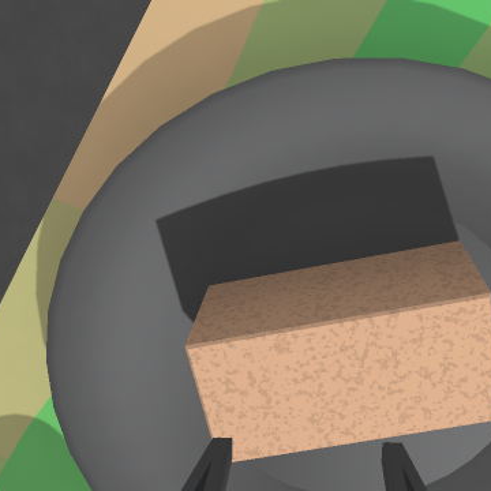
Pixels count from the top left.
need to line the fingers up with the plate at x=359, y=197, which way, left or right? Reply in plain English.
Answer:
The answer is right.
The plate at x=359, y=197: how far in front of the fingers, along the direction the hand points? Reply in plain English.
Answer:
About 94 mm.
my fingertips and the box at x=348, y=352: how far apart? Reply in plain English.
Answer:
Approximately 54 mm.
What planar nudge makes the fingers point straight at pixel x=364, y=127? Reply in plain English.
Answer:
Correction is 15 mm right and 51 mm up.
